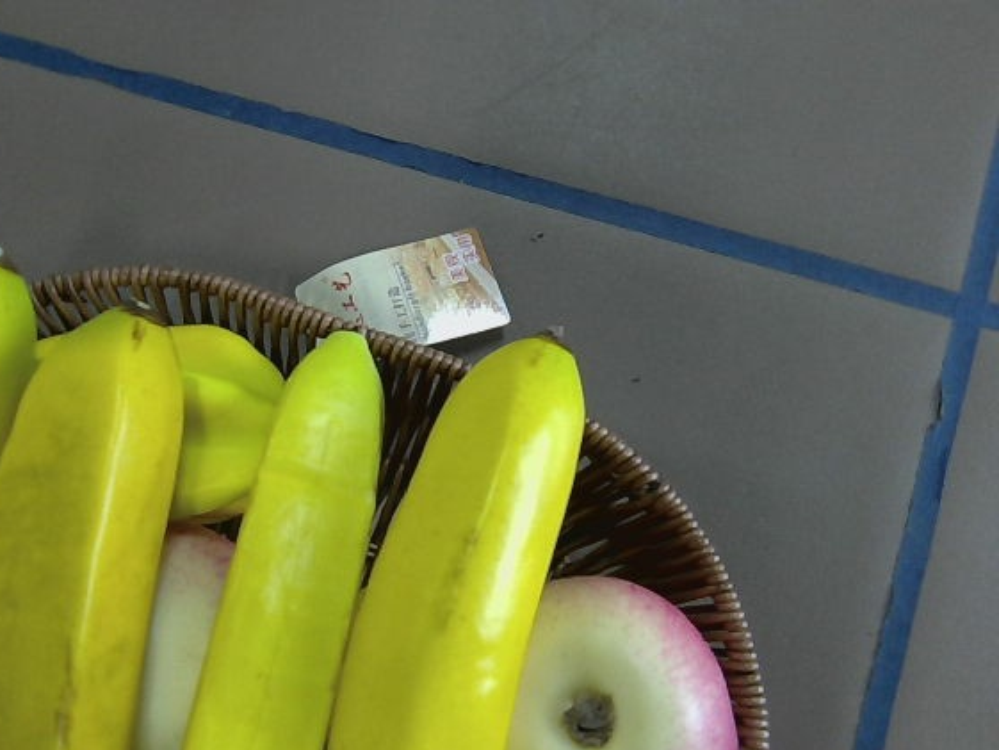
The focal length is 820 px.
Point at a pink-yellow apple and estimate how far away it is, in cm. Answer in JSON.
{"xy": [198, 553], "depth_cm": 21.8}
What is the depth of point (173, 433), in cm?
20.1
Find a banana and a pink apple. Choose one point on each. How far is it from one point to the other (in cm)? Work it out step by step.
Banana: pixel (438, 636), depth ≈ 18.6 cm
Pink apple: pixel (625, 738), depth ≈ 20.0 cm
Difference across the image ≈ 5.4 cm
Depth difference = 20.0 − 18.6 = 1.4 cm
Total distance = √(difference across the image² + depth difference²) = √(5.4² + 1.4²) = 5.6 cm
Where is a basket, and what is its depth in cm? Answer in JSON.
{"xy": [629, 526], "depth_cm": 26.1}
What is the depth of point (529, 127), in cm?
31.4
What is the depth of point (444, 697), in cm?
18.3
